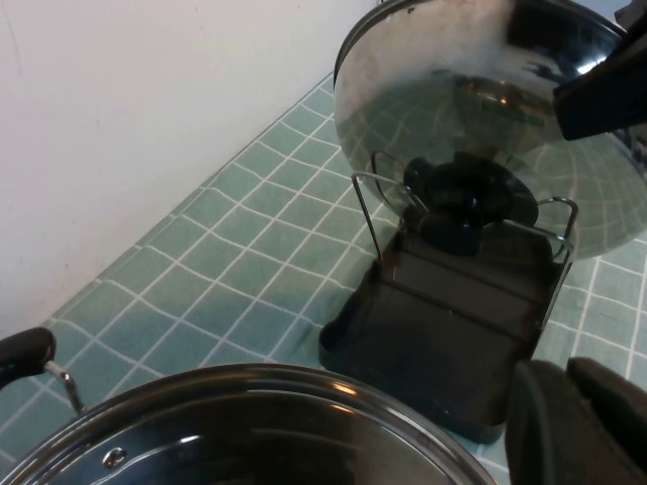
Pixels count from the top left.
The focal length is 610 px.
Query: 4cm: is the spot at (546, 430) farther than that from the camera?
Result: Yes.
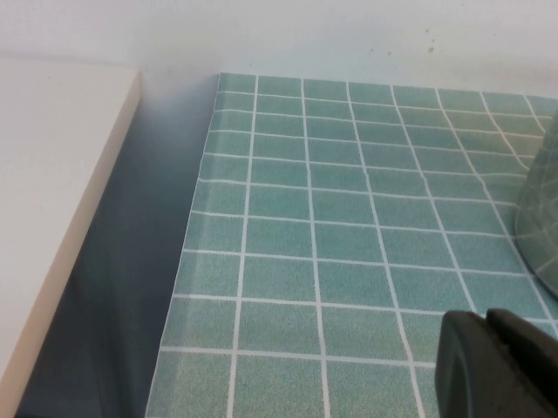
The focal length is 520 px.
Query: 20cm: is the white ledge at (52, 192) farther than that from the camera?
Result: Yes.
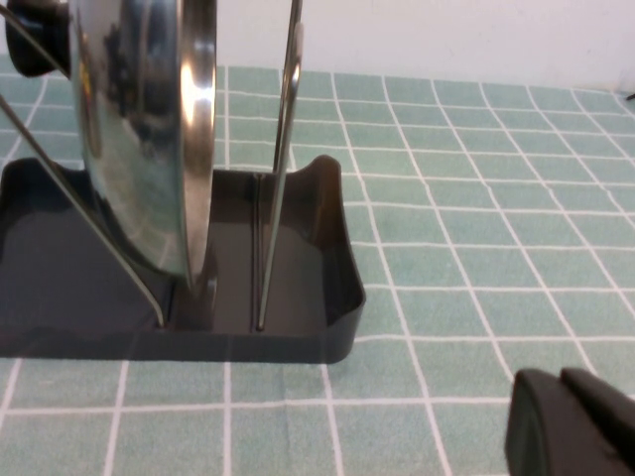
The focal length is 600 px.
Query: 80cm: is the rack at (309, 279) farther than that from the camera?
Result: No.
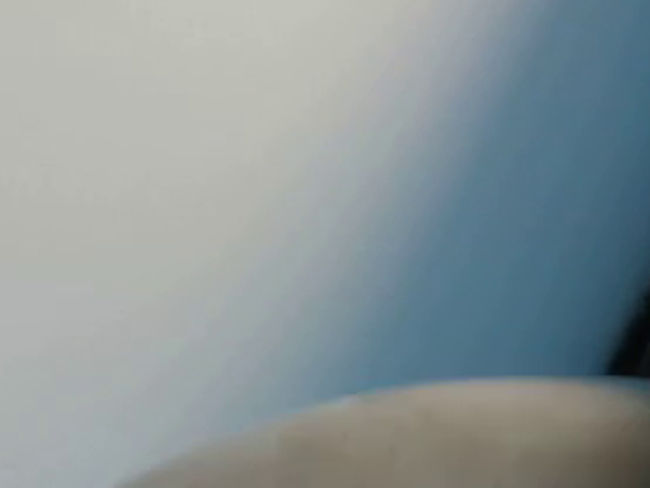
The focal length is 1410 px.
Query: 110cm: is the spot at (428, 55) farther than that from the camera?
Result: No.
